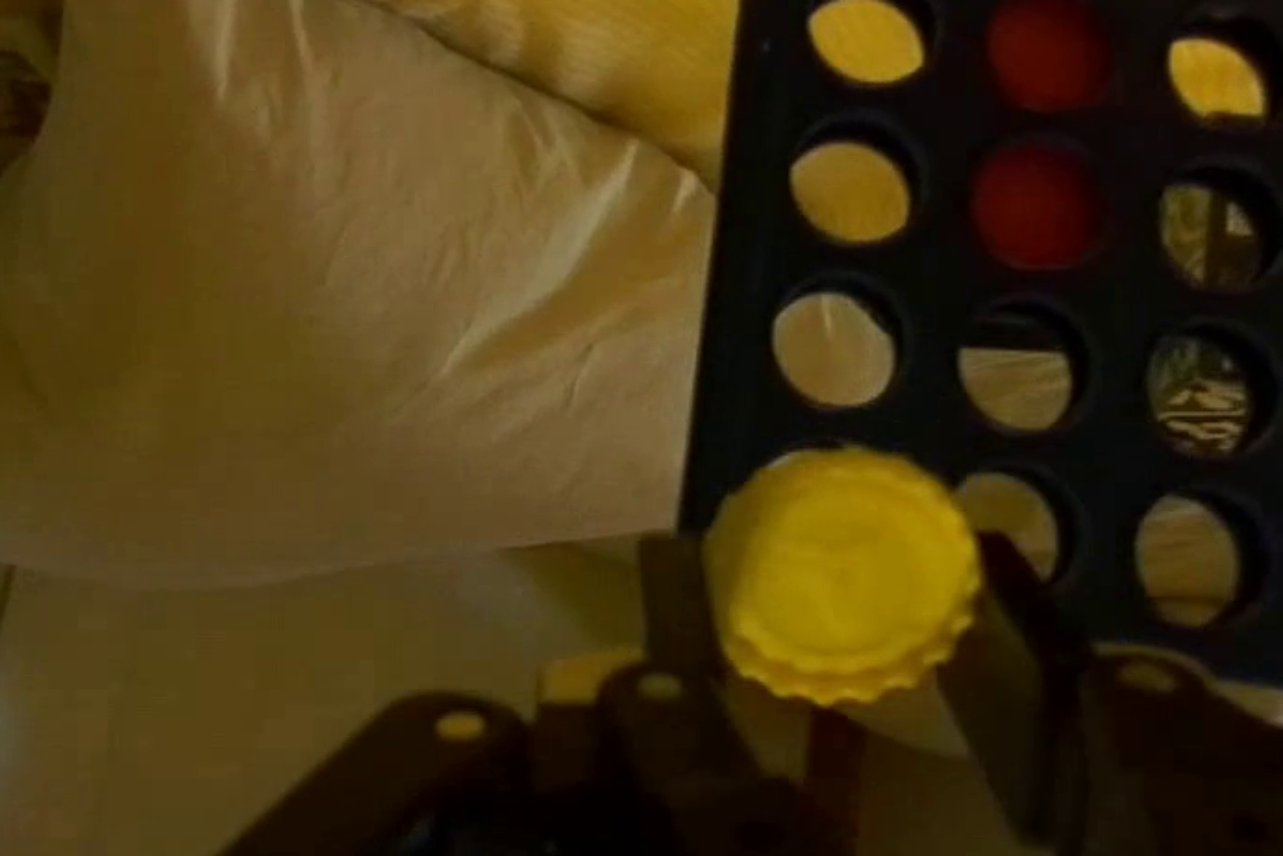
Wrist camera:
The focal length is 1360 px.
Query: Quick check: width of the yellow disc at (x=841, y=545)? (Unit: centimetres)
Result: About 3.0 centimetres.
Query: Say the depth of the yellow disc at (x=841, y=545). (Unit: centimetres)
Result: Roughly 14.9 centimetres.
